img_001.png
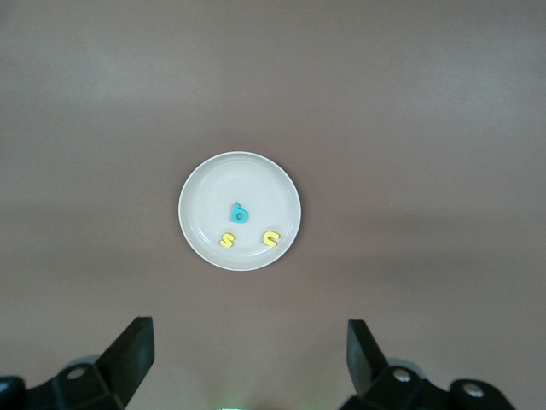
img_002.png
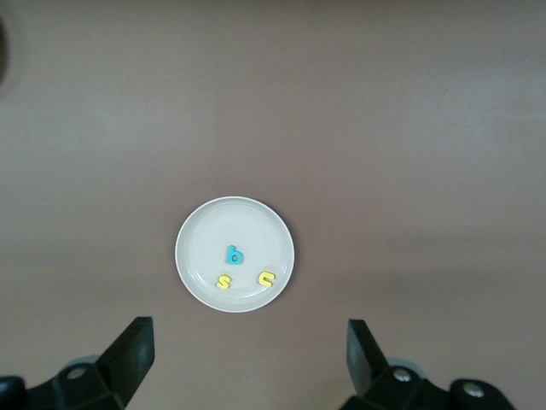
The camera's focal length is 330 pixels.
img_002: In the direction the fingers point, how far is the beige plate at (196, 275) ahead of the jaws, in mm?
around 400 mm
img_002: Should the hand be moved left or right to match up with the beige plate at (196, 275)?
left
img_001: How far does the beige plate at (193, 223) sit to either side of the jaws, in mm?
left: 123 mm
